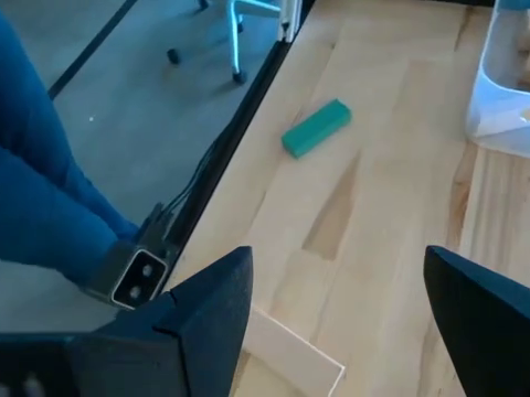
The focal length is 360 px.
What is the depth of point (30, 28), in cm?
195.3
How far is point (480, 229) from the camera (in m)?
0.300
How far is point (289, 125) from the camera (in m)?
0.374
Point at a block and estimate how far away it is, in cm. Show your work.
Location: (329, 119)
Edge pixels: (286, 149), (347, 106)
Apparent span = sqrt((347 - 286)^2 + (149 - 106)^2) = 75 px
Real span ≈ 7.7 cm
Distance = focal length * real span / apparent span = 360 * 7.7 / 75 = 37.0 cm
